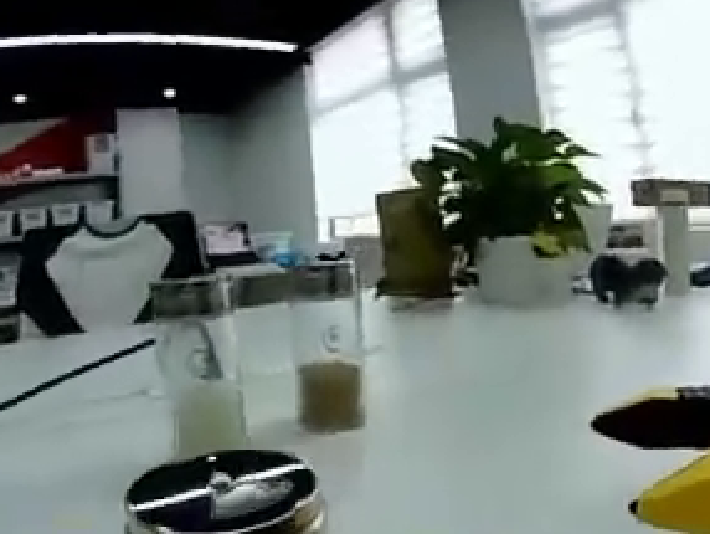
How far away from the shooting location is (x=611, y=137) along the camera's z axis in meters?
2.357

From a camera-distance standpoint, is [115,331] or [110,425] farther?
[115,331]

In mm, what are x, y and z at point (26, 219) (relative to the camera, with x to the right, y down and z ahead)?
(-3103, -530, 4264)

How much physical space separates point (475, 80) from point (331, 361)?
299.7 centimetres

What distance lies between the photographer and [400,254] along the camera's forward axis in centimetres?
119.8

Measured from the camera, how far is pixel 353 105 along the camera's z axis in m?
4.073

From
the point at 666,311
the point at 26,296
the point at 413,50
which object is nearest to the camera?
the point at 666,311

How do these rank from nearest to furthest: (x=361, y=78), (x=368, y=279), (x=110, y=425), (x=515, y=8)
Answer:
(x=110, y=425) → (x=368, y=279) → (x=515, y=8) → (x=361, y=78)

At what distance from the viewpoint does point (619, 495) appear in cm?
23.9

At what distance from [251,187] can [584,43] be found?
13.088 feet

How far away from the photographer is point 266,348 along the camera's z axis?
706mm

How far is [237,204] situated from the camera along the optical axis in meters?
5.562

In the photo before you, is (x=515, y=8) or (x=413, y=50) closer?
(x=515, y=8)

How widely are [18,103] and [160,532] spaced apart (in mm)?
5712

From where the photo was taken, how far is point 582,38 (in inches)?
94.13

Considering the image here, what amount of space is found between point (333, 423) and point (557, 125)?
8.733 feet

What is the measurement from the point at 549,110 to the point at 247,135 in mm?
3761

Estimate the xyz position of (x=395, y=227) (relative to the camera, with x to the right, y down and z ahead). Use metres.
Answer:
(0.096, -0.093, 1.210)

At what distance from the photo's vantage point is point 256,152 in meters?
5.439

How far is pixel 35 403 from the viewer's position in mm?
463

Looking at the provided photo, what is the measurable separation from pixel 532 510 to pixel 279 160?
506.5 centimetres

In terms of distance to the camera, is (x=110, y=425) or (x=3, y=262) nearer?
(x=110, y=425)

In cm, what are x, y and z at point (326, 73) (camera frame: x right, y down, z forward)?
(-20.5, -169.5, 434.6)
